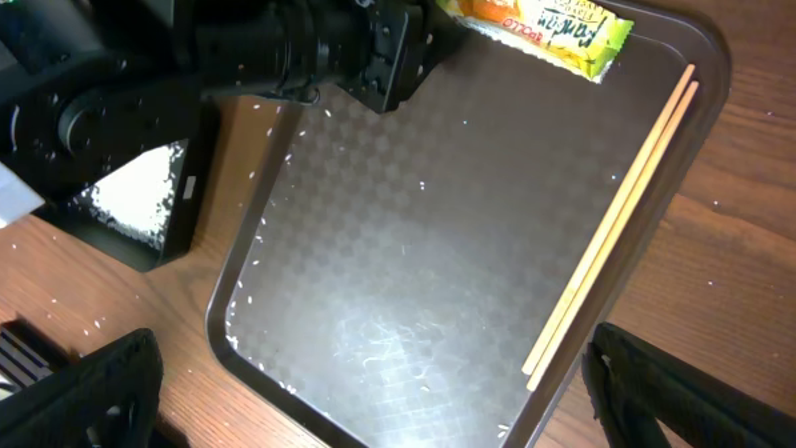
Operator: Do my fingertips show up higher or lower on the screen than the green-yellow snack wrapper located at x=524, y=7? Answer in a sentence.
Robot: The fingertips are lower in the photo.
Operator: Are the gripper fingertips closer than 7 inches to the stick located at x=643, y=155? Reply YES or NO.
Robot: NO.
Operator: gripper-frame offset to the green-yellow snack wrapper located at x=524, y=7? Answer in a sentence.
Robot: Measured from the fingertips in the gripper frame, the green-yellow snack wrapper located at x=524, y=7 lies 4.4 inches right, 2.9 inches up and 10.7 inches forward.
